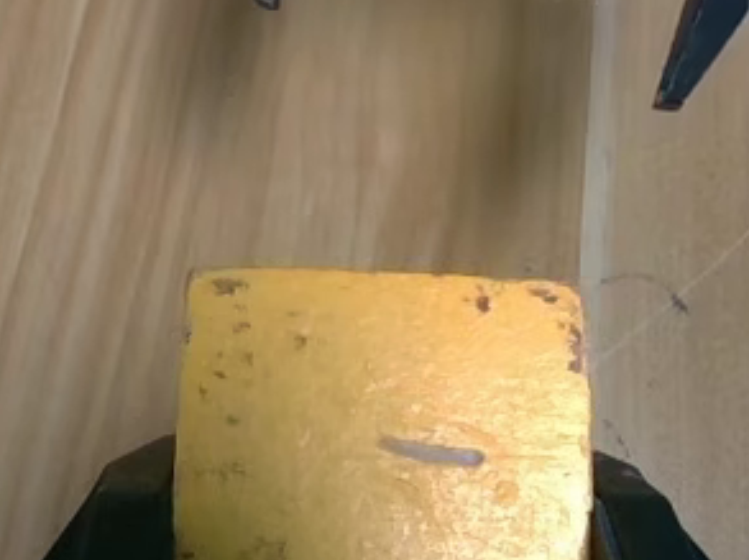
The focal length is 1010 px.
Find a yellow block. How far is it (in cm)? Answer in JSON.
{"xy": [382, 443], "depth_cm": 10.1}
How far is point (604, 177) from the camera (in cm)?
25.8
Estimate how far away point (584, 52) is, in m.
0.272
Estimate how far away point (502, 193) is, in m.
0.257
